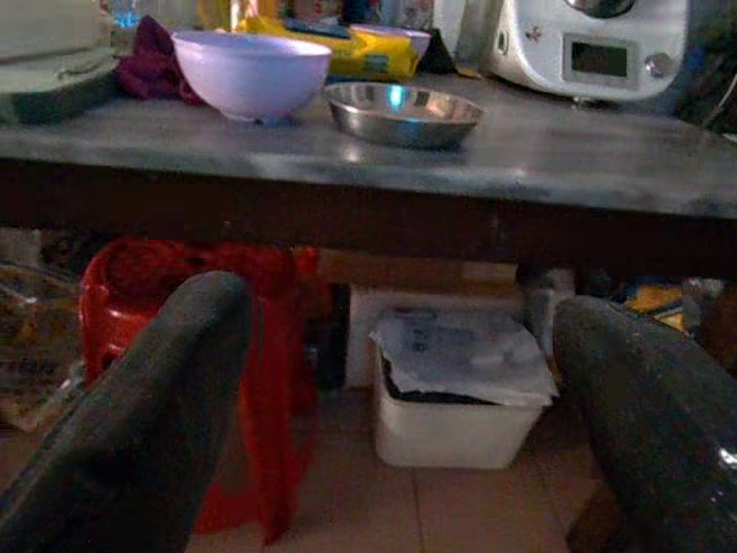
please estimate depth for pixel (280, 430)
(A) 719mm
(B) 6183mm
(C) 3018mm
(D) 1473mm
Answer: A
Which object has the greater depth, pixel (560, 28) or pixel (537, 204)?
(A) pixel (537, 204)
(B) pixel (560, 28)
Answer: B
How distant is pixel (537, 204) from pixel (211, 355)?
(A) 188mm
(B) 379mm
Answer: B
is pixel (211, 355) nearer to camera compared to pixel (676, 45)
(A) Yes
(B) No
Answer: A
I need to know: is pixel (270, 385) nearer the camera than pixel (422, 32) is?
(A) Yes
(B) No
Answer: A
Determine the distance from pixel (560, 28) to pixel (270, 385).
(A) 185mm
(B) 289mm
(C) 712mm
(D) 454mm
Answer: C
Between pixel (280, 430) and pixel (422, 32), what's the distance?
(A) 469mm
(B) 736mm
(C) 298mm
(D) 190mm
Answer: B
